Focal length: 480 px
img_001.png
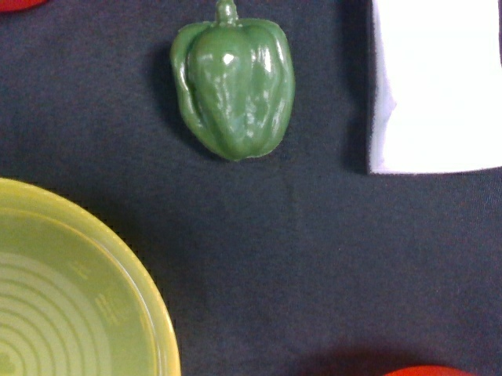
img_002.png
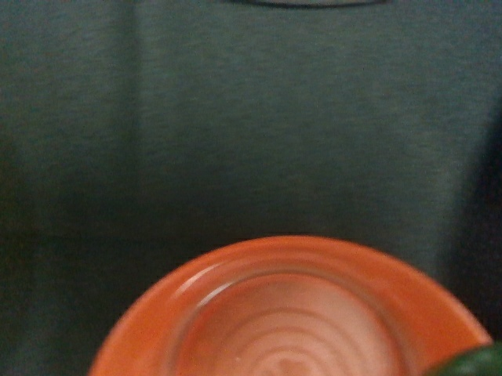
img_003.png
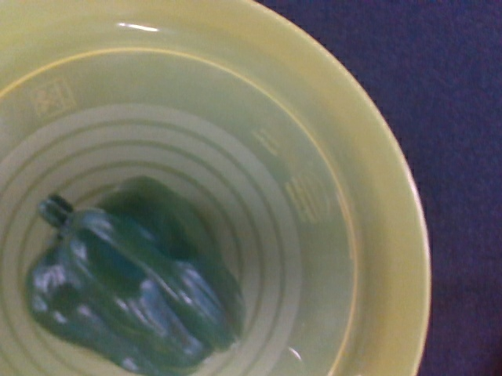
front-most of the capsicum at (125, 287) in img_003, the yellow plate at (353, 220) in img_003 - the capsicum
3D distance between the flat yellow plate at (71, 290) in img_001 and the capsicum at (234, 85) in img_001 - 12.5 cm
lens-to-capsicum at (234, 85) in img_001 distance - 18.9 cm
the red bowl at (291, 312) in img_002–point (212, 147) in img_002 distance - 6.6 cm
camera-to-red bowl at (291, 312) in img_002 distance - 17.2 cm
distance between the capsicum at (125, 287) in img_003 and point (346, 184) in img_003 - 7.5 cm
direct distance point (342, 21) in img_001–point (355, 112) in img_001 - 4.3 cm
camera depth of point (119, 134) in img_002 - 17.4 cm
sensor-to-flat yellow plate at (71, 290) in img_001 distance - 22.7 cm
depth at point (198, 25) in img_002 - 17.4 cm
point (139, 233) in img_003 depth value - 11.9 cm
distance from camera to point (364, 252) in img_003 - 15.2 cm
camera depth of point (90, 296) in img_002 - 17.4 cm
